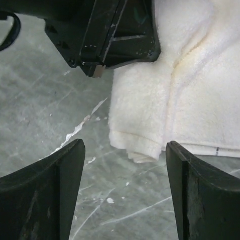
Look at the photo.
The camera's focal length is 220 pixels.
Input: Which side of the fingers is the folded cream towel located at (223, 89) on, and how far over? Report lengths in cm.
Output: right: 9.9
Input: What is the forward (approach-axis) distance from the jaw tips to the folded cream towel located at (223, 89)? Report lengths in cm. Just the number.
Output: 8.6
